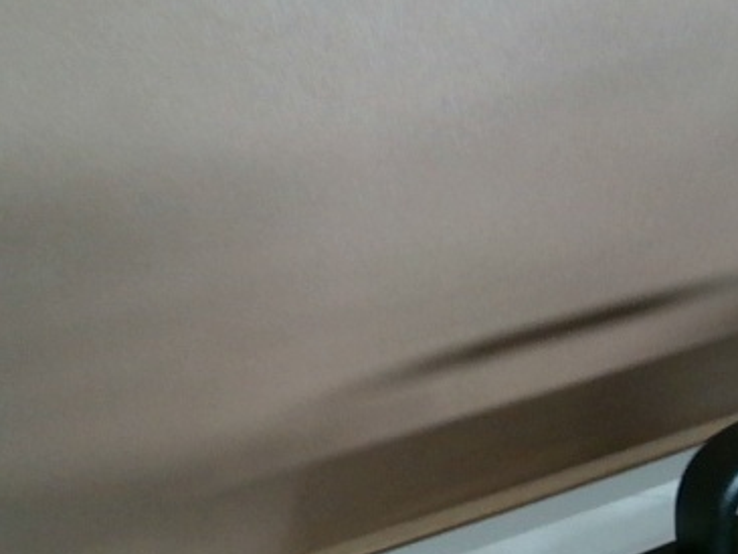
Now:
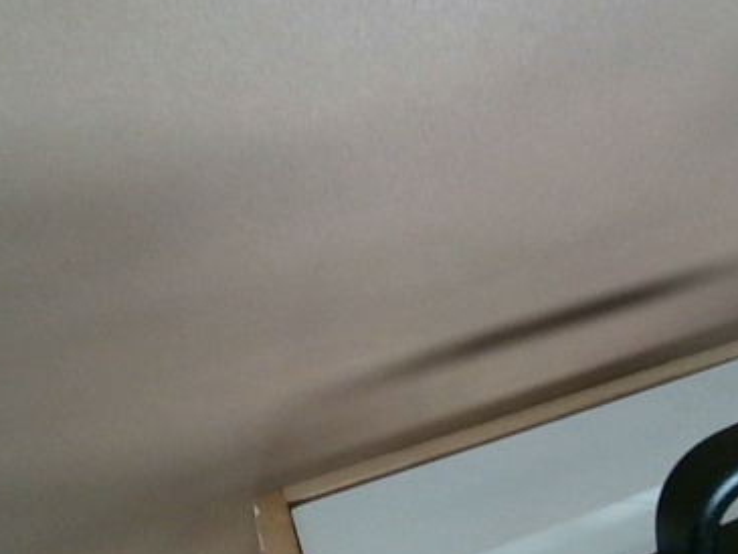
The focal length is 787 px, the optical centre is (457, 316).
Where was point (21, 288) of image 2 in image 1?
[70, 367]
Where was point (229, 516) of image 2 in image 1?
out of view
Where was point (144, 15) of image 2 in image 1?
[197, 118]
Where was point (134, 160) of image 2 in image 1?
[181, 249]
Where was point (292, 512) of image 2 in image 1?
out of view
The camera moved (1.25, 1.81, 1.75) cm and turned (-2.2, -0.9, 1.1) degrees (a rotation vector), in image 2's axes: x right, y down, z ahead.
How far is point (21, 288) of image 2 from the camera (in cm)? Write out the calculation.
In image 1: (70, 367)
Lens distortion: small
Corrected for the turn = (70, 367) rotated by (2.2, 0.9, -1.1) degrees = (87, 344)
Parallax in x = 87 - 21 = 66 px
Pixels from centre = 87 - 457 = -370 px
Depth = (focal length * move right - pixels from centre * move ahead) / parallax = (787 * 1.25 - (-370) * 1.75) / 66 = (983.75 - (-647.5)) / 66 = 1631.25 / 66 = 24.7 cm
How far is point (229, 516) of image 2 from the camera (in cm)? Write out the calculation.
In image 1: out of view, so can't triangulate
Depth by eye ~ 29.2 cm
